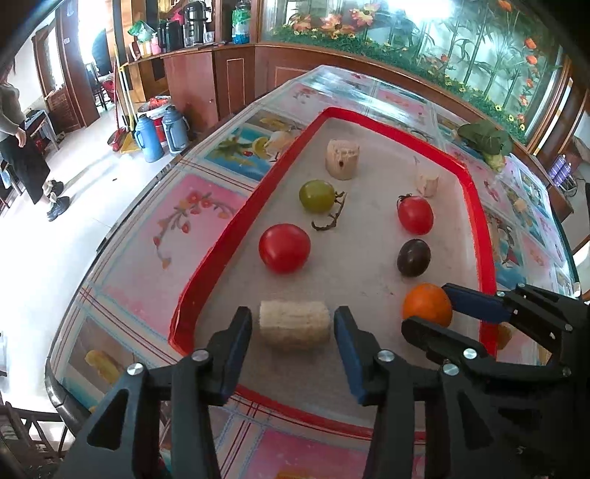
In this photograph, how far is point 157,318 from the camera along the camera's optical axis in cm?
12.2

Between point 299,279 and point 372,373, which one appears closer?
point 372,373

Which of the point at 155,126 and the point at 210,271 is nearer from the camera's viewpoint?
the point at 210,271

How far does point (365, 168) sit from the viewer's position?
0.21 metres

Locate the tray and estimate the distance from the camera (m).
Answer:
(221, 243), 0.127 m

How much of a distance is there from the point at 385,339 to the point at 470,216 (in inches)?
6.84

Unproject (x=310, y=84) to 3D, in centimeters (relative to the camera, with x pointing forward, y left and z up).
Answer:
(33.2, -3.4, 31.2)

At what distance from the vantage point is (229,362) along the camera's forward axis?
0.08 metres

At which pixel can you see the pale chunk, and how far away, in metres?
(294,323), 0.105 metres

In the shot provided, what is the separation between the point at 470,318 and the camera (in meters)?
0.14

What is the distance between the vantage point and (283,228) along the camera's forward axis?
0.441ft

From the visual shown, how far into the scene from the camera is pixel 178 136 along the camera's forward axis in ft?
3.95

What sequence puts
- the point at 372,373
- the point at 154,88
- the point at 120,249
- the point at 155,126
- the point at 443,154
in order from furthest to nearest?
the point at 154,88 → the point at 155,126 → the point at 443,154 → the point at 120,249 → the point at 372,373

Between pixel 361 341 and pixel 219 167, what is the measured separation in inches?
7.19

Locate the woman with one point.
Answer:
(15, 147)

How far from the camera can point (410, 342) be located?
11.4 centimetres

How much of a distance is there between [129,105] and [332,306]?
2089 mm

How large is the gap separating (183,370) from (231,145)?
0.681ft

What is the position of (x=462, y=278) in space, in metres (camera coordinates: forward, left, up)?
(0.159, -0.152, -0.022)

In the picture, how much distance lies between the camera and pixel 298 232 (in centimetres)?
13.7
